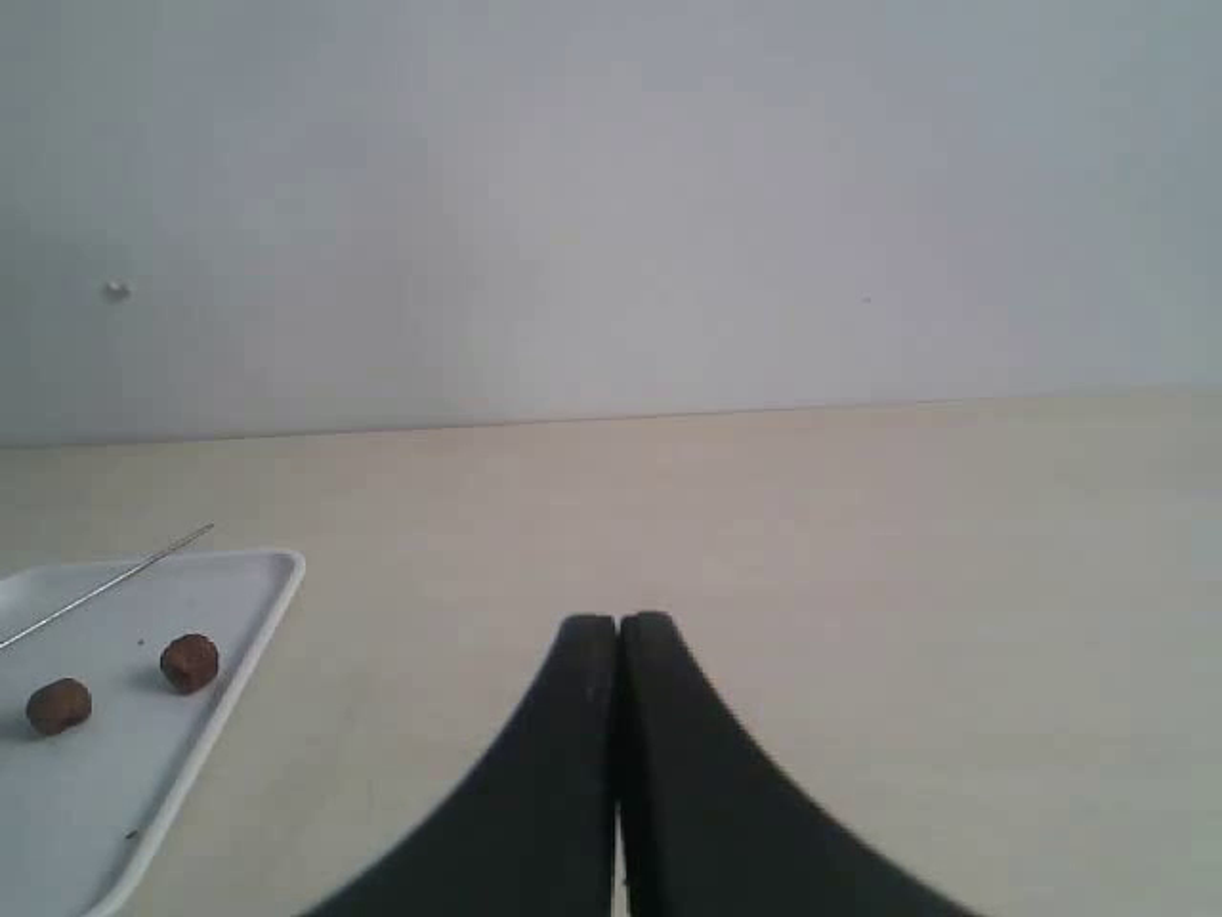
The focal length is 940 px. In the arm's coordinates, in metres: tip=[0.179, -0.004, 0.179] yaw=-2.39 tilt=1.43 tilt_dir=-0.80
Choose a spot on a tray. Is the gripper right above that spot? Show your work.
Tray: at (90, 784)
Going straight down, the gripper lands: below the image
Gap right in the image ≈ -0.239 m
Gap up in the image ≈ 0.188 m
Image right, in the arm's axes = (cos(yaw), sin(yaw)) = (cos(-2.39), sin(-2.39)) = (-0.731, -0.683)
Image up, in the arm's axes = (-sin(yaw), cos(yaw)) = (0.683, -0.731)
Move = gap right · image right + gap up · image up = -0.239 · (-0.731, -0.683) + 0.188 · (0.683, -0.731) = (0.303, 0.026) m
Target = tip + move = (0.179, -0.004) + (0.303, 0.026) = (0.482, 0.022) m
Length of the move = √(0.303² + 0.026²) = 0.304 m
Lined up (within 0.02 m)? 0.304 ≥ 0.02, so no
